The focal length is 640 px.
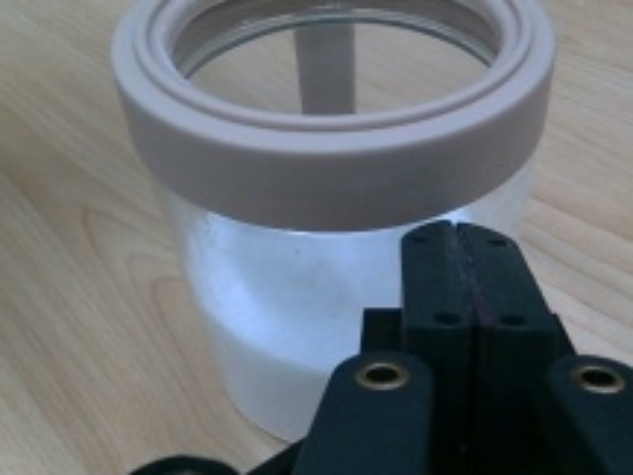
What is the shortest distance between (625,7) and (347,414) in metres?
0.33

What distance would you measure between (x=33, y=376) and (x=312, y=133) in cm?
12.5

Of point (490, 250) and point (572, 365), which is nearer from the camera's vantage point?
point (572, 365)

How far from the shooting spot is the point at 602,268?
190mm

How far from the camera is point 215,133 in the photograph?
9.6cm

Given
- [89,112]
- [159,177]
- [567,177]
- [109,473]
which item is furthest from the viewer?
[89,112]

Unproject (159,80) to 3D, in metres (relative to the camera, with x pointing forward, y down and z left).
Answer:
(0.106, -0.025, 0.024)

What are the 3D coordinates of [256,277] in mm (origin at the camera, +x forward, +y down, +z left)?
(118, 7, 10)

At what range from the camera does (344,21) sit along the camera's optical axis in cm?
15.2

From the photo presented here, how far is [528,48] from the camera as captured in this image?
106mm

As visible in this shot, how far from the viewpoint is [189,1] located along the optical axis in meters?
0.13

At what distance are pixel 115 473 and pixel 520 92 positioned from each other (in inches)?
5.00

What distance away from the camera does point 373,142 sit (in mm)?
91

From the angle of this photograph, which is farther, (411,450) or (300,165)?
(300,165)

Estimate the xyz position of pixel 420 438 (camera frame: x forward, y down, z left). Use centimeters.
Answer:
(6.2, 2.0, -1.0)

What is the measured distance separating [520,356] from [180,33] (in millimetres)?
89

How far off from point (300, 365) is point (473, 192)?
45mm

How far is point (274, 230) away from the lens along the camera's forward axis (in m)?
0.10

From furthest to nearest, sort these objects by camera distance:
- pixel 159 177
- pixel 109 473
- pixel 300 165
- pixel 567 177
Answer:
pixel 567 177, pixel 109 473, pixel 159 177, pixel 300 165

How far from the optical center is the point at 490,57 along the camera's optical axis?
0.12m

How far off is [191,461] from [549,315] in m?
0.05

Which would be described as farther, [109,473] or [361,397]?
[109,473]

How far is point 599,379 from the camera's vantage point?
70 mm
